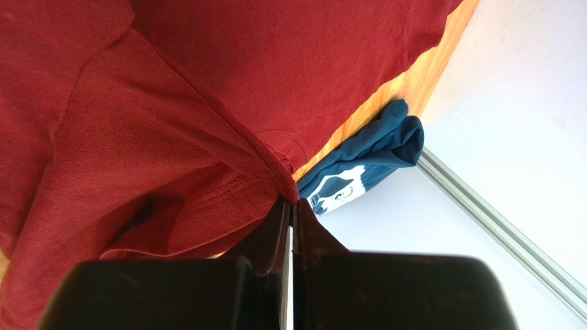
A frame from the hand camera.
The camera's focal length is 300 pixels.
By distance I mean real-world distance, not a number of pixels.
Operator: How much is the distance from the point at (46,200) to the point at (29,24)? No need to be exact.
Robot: Around 90 millimeters.
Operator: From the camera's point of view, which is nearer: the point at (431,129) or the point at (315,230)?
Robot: The point at (315,230).
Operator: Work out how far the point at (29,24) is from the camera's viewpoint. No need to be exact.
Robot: Around 110 millimeters.
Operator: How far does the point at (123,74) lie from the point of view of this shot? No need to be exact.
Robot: Around 137 millimeters.
